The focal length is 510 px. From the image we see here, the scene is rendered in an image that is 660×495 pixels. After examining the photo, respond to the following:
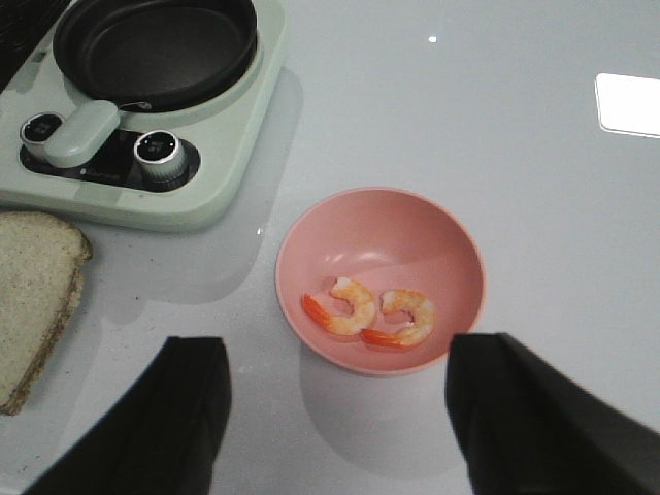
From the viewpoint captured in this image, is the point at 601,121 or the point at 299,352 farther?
the point at 601,121

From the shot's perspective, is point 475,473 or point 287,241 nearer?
point 475,473

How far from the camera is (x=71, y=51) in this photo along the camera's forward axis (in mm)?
424

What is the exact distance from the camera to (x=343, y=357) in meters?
0.337

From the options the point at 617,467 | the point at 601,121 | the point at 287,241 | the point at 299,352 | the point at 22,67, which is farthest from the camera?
the point at 601,121

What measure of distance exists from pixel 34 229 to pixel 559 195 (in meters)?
0.413

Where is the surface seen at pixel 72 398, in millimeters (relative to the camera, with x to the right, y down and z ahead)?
(-171, 110, 346)

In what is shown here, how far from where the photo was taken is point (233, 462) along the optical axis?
0.323 m

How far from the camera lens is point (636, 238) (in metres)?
0.406

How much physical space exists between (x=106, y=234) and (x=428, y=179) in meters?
0.271

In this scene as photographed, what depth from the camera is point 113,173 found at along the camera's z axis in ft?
1.206

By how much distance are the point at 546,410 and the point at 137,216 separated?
0.326 meters

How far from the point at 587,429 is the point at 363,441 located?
0.274 meters

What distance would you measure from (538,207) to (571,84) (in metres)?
0.160

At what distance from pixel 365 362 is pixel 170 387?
25.7 cm

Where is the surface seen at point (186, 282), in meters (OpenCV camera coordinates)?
(-0.108, 0.036, 0.390)

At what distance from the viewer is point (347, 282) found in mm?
371

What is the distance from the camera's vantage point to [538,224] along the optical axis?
0.414 metres

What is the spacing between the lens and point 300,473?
1.047 ft

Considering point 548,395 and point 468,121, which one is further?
point 468,121

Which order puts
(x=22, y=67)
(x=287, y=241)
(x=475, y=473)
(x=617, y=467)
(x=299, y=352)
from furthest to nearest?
(x=22, y=67) > (x=299, y=352) > (x=287, y=241) > (x=475, y=473) > (x=617, y=467)

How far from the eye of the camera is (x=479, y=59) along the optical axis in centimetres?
52.1

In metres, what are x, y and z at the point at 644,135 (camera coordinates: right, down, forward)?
(0.288, -0.091, 0.465)
